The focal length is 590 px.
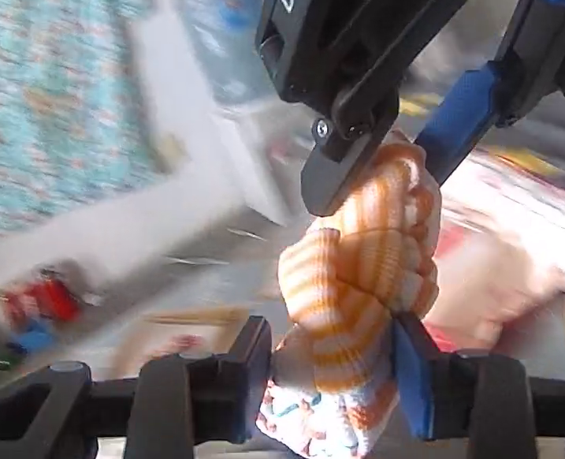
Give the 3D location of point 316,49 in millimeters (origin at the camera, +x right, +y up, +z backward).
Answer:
(8, 42, -132)

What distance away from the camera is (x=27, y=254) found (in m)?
1.890

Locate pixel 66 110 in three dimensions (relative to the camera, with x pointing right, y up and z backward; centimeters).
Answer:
(-70.2, 37.1, -178.2)

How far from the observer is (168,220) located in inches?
79.96

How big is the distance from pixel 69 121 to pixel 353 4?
6.037 feet

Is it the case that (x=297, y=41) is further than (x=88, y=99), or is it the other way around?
(x=88, y=99)

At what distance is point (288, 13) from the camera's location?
127 mm

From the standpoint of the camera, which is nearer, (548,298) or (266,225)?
(548,298)

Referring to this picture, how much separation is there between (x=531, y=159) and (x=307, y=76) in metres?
0.361

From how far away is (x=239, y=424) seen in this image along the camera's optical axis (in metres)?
0.106

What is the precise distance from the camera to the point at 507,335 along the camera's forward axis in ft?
1.225

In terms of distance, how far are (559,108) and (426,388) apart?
19.19 inches

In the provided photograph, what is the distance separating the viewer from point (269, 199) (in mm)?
1918

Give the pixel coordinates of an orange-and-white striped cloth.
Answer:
(363, 278)

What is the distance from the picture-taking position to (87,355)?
609mm

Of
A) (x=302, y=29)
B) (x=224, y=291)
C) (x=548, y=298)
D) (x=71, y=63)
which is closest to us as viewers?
(x=302, y=29)

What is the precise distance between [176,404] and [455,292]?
1.056 ft

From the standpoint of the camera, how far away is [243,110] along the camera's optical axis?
1744 mm
